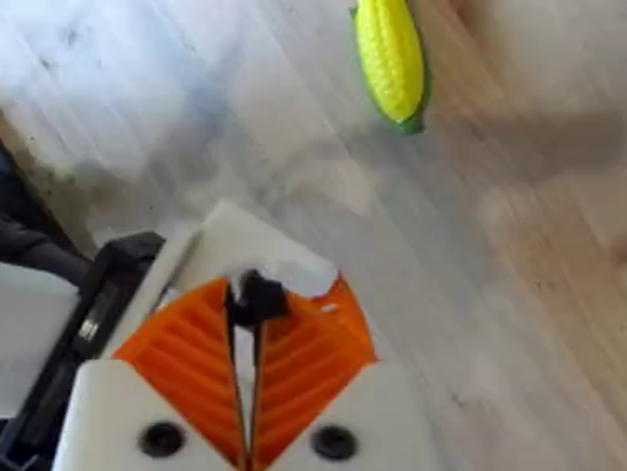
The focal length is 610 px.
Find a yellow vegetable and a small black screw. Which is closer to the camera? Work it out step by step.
Yellow vegetable: pixel (385, 27), depth ~ 34.2 cm
Small black screw: pixel (163, 435), depth ~ 12.7 cm
Compare the depths: 12.7 < 34.2
Answer: small black screw
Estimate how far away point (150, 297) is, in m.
0.228
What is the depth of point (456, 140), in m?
0.376
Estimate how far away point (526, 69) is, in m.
0.363
